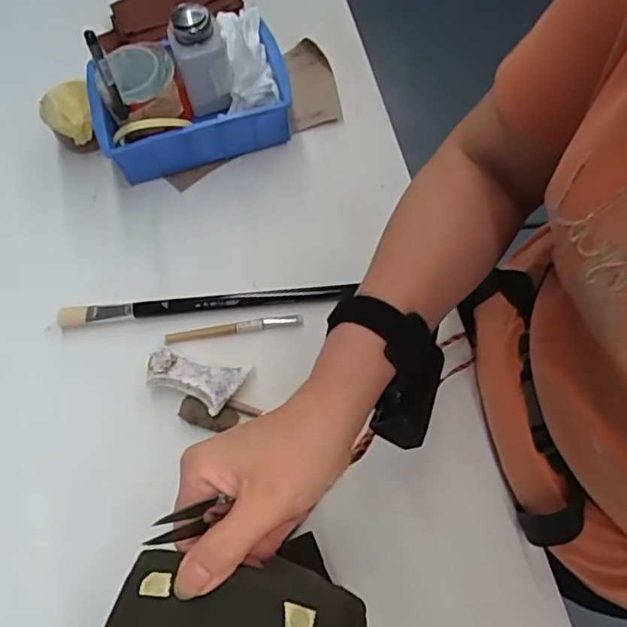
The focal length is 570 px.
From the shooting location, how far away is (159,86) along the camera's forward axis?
1.858 feet

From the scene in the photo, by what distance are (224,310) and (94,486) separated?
40.0 cm

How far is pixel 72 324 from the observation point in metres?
0.547

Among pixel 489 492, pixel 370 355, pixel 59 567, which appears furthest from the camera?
pixel 59 567

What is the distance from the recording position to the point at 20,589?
0.744 meters

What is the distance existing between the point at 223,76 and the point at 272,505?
1.524 feet

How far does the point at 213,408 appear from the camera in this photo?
49.5cm

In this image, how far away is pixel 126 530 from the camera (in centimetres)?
79.1

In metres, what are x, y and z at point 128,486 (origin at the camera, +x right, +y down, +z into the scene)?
(-0.257, 0.239, 0.791)

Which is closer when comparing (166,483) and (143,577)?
(143,577)

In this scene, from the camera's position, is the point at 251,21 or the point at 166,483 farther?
the point at 166,483

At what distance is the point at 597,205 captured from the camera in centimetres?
24.3

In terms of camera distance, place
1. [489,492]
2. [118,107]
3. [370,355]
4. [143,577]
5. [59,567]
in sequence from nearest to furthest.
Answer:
[143,577] → [370,355] → [489,492] → [118,107] → [59,567]

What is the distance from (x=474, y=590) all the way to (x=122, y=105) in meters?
0.536

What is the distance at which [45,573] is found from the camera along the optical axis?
75.6 cm

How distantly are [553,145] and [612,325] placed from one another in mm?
143

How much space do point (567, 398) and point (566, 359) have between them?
23 mm

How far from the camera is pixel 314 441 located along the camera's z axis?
287 mm

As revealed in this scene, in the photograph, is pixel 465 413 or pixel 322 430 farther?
pixel 465 413

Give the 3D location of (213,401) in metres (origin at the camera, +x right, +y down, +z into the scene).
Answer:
(-0.086, 0.077, 0.495)

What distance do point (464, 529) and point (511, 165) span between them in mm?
290

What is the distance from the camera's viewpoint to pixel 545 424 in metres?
0.378

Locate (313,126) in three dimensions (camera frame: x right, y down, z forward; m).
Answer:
(0.000, -0.207, 0.632)
